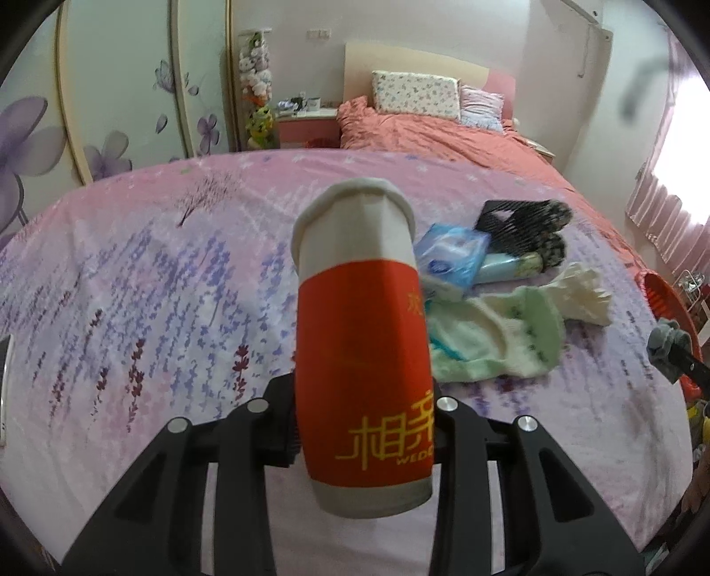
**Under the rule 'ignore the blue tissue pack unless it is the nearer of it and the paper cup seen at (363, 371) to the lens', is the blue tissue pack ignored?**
yes

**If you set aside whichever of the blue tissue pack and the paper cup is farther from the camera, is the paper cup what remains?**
yes

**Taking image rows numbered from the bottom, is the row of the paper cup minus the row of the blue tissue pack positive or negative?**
negative

